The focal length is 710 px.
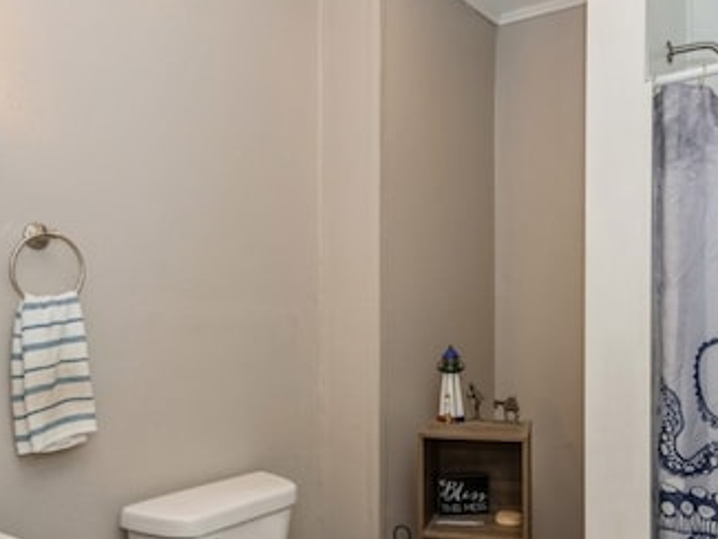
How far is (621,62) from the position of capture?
5.99 ft

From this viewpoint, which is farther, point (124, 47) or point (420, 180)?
point (420, 180)

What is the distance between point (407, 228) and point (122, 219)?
0.95m

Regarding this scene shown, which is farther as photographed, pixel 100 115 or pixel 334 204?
pixel 334 204

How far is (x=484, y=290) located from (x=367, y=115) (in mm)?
930

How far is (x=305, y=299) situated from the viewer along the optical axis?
231cm

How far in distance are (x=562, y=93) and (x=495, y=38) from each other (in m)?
0.39

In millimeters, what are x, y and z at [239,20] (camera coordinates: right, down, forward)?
(-346, -712, 2150)

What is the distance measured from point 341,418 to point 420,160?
0.91 metres

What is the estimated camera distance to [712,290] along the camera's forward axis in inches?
68.4

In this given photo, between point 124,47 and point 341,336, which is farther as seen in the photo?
point 341,336

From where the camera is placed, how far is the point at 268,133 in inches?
87.3

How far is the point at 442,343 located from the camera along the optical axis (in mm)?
2548

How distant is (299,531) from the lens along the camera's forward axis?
2.21m

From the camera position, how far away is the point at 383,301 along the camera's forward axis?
7.33 feet

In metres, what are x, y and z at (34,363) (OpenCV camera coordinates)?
(-0.71, 0.21, 1.54)

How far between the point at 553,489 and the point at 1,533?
79.9 inches

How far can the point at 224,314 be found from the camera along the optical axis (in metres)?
2.03

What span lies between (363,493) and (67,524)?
91 centimetres

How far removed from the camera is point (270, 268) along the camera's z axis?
219 centimetres

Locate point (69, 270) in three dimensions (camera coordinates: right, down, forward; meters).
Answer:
(-0.67, 0.01, 1.67)
